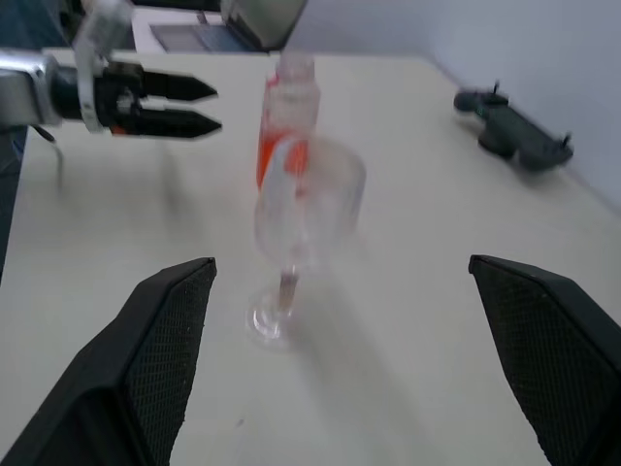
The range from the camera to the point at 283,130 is 400 millimeters.
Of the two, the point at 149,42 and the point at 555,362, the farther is the point at 149,42.
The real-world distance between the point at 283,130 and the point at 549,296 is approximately 356 millimeters.
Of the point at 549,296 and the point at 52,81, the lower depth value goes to the point at 549,296.
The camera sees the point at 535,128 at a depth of 620 millimeters.
